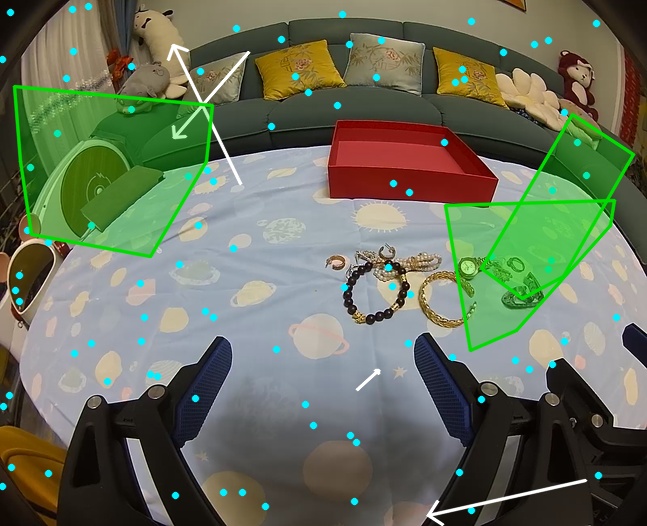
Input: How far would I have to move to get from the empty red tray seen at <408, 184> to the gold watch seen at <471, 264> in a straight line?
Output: The distance is about 5.4 in.
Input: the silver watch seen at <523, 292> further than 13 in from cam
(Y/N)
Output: N.
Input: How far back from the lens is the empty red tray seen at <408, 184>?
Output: Maybe 11.8 in.
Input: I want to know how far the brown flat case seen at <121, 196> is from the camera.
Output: The brown flat case seen at <121, 196> sits about 16.5 in away.
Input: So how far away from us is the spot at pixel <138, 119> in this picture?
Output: Looks like 33.7 in.
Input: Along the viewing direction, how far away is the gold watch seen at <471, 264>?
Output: 8.9 in from the camera.
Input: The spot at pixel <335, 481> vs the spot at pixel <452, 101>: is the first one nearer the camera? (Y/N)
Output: Y.
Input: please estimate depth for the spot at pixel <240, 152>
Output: About 37.5 in from the camera.
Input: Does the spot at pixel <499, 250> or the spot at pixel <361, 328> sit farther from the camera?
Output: The spot at pixel <499, 250> is the farther one.
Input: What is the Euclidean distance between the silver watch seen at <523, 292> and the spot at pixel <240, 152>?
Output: That's roughly 42.8 in.
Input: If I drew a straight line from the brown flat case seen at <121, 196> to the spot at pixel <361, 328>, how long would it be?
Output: About 23.1 in, straight-line.
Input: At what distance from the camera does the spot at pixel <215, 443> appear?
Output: Close to 5.6 in.
